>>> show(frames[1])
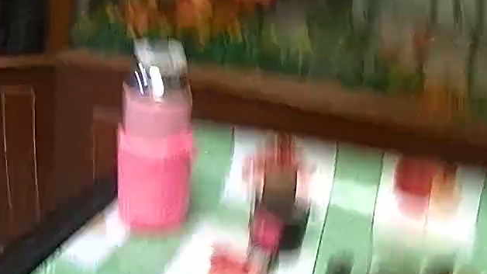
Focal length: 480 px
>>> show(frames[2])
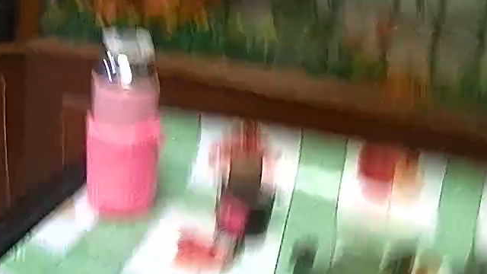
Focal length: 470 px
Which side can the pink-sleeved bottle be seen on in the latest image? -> left
